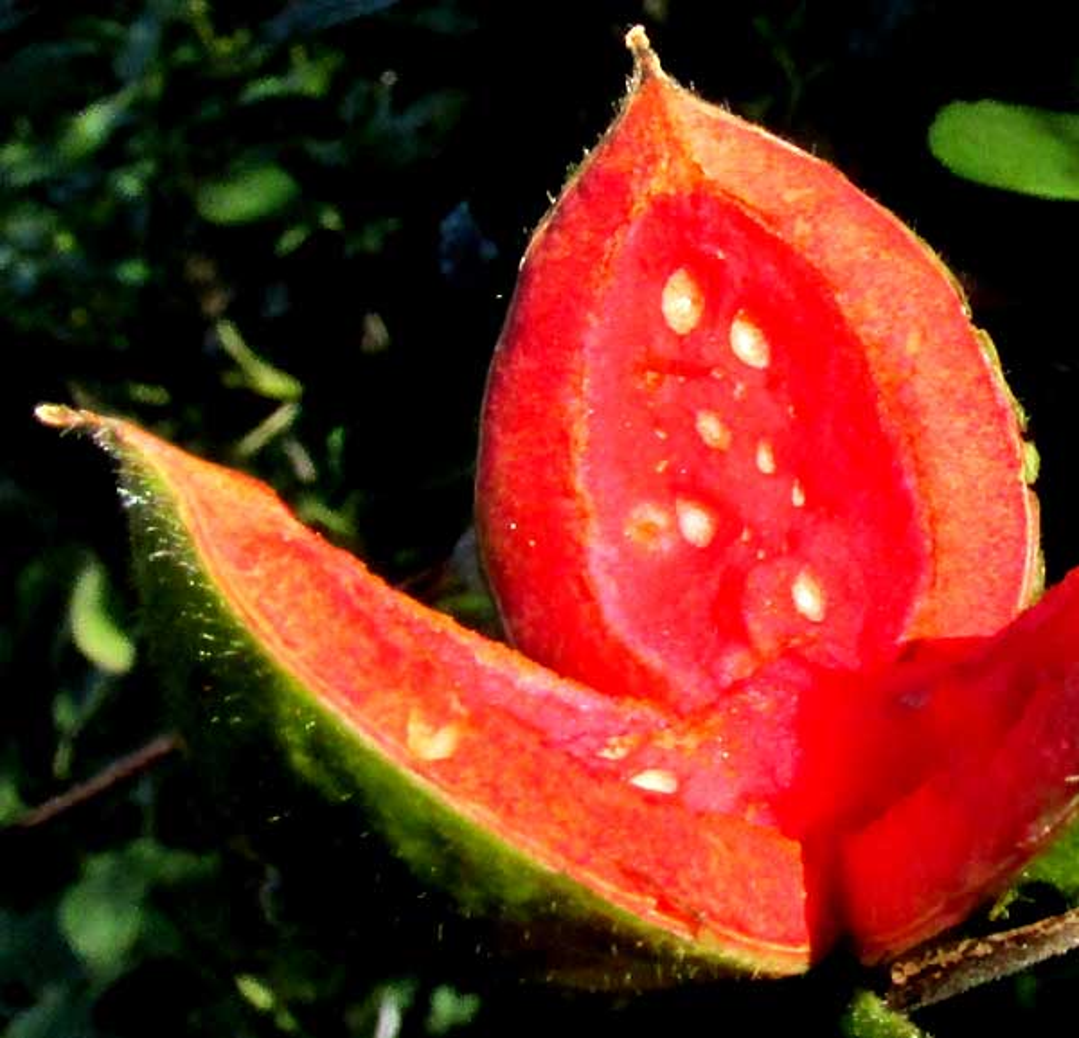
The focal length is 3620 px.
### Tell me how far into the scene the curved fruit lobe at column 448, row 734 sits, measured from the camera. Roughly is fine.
0.21 metres from the camera.

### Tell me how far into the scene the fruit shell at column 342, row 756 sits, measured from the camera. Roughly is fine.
0.21 metres from the camera.

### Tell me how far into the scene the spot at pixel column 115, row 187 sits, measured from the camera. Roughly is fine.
0.31 metres from the camera.

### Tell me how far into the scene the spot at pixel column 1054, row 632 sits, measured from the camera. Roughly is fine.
0.22 metres from the camera.

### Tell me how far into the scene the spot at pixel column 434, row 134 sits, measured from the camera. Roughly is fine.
0.30 metres from the camera.

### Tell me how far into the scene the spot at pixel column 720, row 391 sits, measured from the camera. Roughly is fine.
0.24 metres from the camera.

